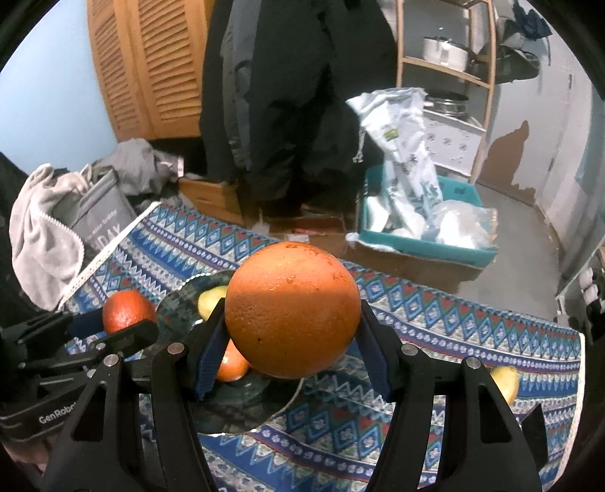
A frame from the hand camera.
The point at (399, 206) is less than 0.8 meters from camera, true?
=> yes
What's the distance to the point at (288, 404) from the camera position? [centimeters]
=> around 21.1 centimeters
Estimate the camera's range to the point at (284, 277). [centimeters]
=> around 8.8 centimeters
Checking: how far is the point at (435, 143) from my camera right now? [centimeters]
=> around 54.0 centimeters
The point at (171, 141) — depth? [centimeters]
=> around 88.0 centimeters
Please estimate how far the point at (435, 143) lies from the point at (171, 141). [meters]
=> around 1.034 meters
